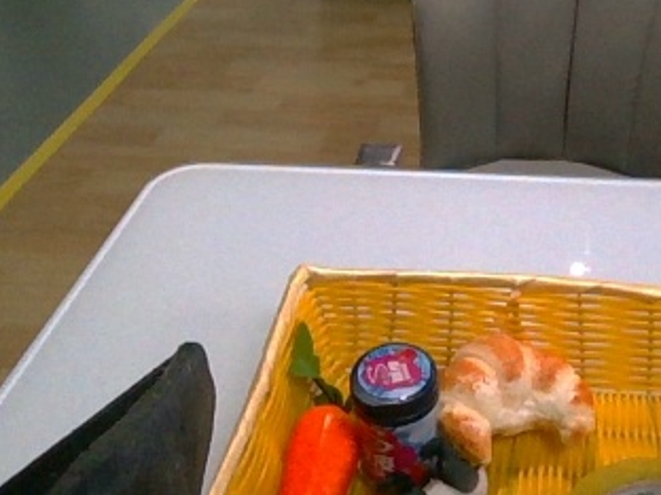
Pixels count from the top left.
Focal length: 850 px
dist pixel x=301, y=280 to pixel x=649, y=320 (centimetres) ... 22.0
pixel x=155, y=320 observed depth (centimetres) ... 66.0
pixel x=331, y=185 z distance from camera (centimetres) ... 80.8
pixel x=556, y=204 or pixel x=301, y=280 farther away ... pixel x=556, y=204
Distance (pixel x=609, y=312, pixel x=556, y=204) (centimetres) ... 25.5
